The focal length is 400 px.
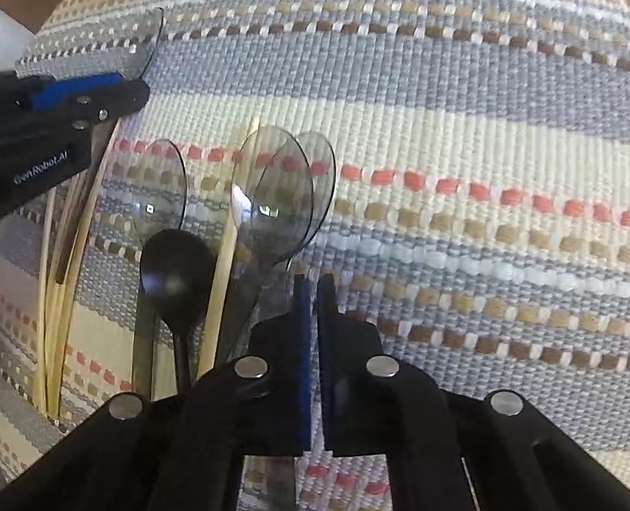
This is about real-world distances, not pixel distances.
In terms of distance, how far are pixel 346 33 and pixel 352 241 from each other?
0.317ft

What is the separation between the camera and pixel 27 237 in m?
0.223

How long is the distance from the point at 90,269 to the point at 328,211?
139 mm

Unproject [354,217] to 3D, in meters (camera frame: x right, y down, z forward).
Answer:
(0.016, -0.015, 0.156)

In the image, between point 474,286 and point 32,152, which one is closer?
point 32,152

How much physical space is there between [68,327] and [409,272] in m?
0.192

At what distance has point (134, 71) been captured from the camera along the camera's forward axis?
0.204 meters

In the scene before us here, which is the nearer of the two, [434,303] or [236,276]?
[434,303]

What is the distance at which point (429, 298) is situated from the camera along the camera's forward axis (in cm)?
14.5

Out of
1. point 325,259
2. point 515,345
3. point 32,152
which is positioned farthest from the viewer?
point 325,259

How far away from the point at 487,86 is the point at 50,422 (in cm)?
31.1

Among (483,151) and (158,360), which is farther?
(158,360)

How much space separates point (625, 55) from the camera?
0.395 ft

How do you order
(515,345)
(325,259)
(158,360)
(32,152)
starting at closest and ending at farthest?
(32,152), (515,345), (325,259), (158,360)

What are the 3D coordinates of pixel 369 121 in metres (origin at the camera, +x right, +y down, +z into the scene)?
(0.023, -0.055, 0.157)

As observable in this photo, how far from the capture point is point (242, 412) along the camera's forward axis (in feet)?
0.246

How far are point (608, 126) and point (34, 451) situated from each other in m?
0.387

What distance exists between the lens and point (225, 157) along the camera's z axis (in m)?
0.176

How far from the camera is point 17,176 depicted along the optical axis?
0.341ft

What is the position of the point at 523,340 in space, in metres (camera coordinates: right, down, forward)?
(0.077, 0.034, 0.132)

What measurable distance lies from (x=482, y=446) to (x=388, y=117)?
0.130 m

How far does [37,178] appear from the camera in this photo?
4.45 inches

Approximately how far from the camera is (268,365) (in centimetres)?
8.5
